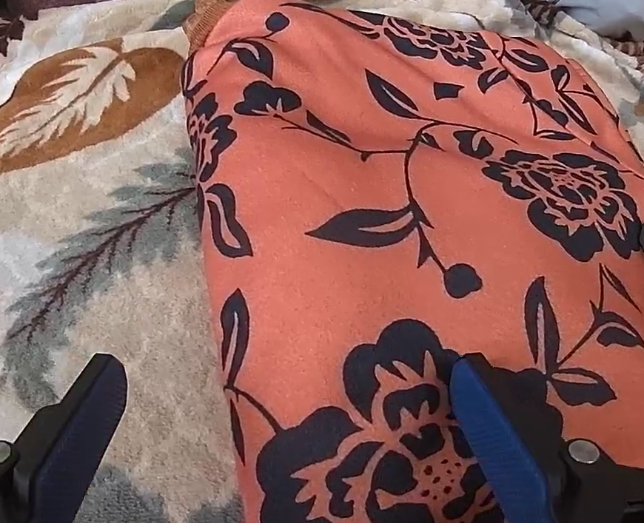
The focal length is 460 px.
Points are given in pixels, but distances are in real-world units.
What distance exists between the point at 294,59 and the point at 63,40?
20.3cm

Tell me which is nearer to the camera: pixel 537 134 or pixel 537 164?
pixel 537 164

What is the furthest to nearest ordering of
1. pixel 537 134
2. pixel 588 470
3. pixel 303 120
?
pixel 537 134, pixel 303 120, pixel 588 470

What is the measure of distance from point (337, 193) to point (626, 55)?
40.3 centimetres

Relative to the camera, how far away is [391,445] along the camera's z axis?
100 millimetres

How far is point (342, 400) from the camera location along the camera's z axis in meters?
0.103

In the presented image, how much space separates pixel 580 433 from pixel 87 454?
0.407ft

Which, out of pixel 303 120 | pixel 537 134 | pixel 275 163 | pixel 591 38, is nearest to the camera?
pixel 275 163

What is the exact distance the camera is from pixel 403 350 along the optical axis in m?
0.111

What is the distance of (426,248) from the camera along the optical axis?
131mm

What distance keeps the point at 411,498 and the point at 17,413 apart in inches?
5.39

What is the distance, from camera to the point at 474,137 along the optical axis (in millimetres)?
187

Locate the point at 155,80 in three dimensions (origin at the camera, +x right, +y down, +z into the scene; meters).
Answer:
(-0.101, -0.111, 0.249)

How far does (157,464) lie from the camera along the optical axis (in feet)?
0.436

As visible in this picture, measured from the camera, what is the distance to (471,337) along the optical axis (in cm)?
11.6

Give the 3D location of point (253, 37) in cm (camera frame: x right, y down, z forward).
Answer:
(-3.0, -10.2, 18.7)

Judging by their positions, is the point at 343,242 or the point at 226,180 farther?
the point at 226,180

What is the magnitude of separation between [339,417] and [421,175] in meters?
0.087

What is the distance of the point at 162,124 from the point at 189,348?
0.435ft

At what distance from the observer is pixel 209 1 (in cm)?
20.8

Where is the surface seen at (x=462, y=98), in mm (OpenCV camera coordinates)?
(70, -79, 207)

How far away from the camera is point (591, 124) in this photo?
0.201 metres
